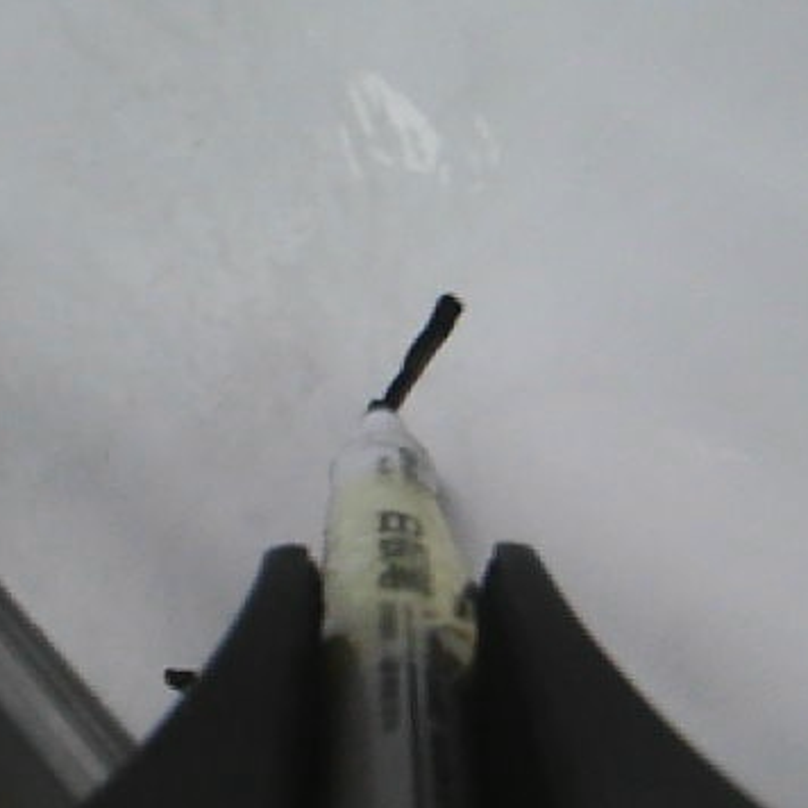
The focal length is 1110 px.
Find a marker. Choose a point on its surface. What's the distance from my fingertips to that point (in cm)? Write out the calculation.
Where the fingertips would meet: at (414, 633), depth ≈ 11.7 cm
Marker: at (396, 582), depth ≈ 10.0 cm
Ahead = object depth − fingertip depth = 10.0 − 11.7 = -1.7 cm
Right of the fingertips ≈ -0.2 cm
Down from the fingertips ≈ -0.9 cm
Total distance = √(ahead² + right² + down²) = √((-1.7)² + (-0.2)² + (-0.9)²) = 1.9 cm
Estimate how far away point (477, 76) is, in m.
0.203
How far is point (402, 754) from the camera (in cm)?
8.5
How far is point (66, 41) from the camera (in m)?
0.255
